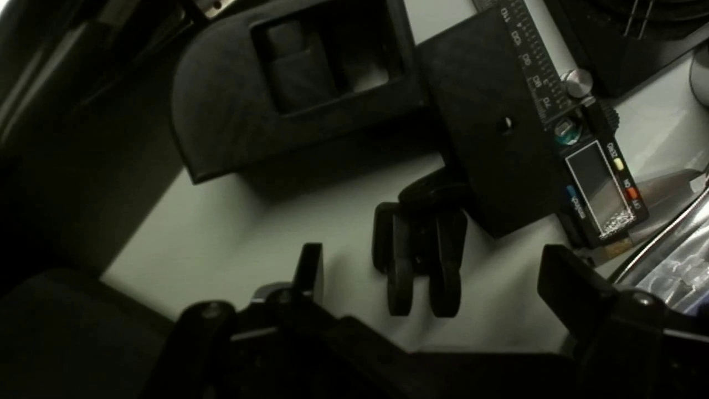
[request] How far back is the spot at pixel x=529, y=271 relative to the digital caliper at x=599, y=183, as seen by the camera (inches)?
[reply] 1.1
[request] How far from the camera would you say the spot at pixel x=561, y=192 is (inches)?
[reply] 5.8
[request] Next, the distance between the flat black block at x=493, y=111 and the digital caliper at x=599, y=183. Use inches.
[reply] 2.6
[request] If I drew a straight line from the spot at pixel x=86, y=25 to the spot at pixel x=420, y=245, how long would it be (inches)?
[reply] 5.5
